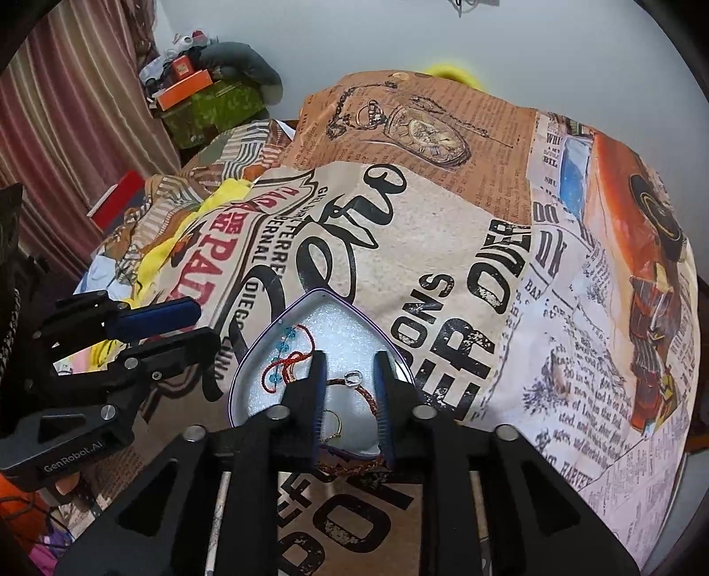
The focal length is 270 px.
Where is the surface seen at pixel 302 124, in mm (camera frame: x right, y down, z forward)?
(-75, -292, 408)

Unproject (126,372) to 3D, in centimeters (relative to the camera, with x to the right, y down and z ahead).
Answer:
(-9.2, 3.3, 8.4)

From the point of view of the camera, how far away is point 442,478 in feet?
0.166

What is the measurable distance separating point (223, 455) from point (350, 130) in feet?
1.244

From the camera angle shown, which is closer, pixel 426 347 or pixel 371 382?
pixel 371 382

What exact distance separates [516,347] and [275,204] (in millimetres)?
254

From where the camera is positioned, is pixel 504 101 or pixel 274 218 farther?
pixel 504 101

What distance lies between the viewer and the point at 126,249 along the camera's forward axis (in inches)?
22.55

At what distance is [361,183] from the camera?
0.258m

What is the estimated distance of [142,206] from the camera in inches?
26.46

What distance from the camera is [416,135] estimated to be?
1.051ft

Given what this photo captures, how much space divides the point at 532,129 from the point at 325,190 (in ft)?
1.378

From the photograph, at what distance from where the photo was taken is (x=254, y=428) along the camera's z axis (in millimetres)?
68

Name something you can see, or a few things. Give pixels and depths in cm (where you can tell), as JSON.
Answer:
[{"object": "gold ring", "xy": [333, 426]}, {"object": "purple-rimmed jewelry box", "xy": [284, 317], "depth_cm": 15.6}, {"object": "braided bracelet", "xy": [367, 396]}, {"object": "printed bedcover", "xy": [443, 275], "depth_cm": 16.9}, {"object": "grey plush", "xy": [238, 58]}]

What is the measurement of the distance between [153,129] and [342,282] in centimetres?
169.9

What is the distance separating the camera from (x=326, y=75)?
1.025 meters

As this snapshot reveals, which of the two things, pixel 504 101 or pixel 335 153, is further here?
pixel 504 101

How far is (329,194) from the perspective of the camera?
0.277m
